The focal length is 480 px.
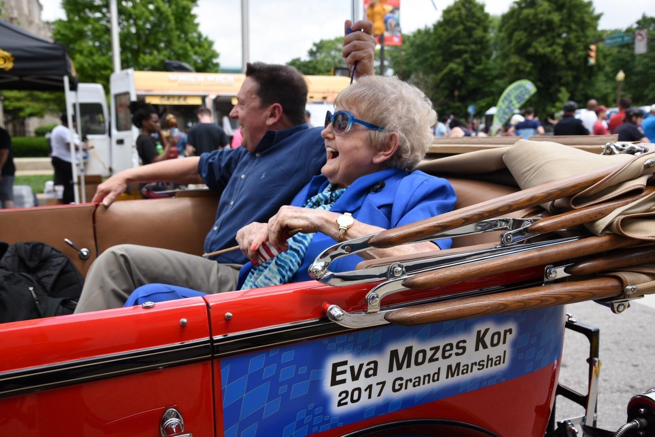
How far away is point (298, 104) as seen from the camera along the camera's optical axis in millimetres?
2787

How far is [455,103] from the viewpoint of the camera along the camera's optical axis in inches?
1651

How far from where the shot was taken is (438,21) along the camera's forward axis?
4619cm

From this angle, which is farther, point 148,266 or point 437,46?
point 437,46

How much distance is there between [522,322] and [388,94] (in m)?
0.98

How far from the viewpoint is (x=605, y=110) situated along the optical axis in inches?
422

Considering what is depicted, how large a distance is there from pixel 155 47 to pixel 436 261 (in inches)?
855

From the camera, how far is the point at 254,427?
1151 millimetres

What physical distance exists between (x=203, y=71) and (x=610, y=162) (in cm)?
2389

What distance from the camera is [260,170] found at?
260cm

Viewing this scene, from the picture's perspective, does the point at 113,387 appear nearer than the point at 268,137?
Yes

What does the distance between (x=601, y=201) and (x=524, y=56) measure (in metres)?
41.7

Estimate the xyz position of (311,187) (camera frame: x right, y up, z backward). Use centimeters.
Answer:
(-7, 15, -225)

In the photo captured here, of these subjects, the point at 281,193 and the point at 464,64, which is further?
the point at 464,64

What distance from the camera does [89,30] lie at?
1869 centimetres

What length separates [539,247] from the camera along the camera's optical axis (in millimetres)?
1276

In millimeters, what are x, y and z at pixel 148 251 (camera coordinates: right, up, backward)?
(-797, -149, -2119)

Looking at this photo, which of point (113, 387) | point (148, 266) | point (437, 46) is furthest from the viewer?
point (437, 46)

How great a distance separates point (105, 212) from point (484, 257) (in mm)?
2190

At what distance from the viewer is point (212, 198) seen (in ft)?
9.93

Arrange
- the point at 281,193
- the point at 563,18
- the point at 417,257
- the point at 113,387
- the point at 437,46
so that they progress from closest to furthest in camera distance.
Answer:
1. the point at 113,387
2. the point at 417,257
3. the point at 281,193
4. the point at 563,18
5. the point at 437,46

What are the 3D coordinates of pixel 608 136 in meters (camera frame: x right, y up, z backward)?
(1.13, 0.33, -1.92)

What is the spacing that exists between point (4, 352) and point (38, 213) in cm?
181
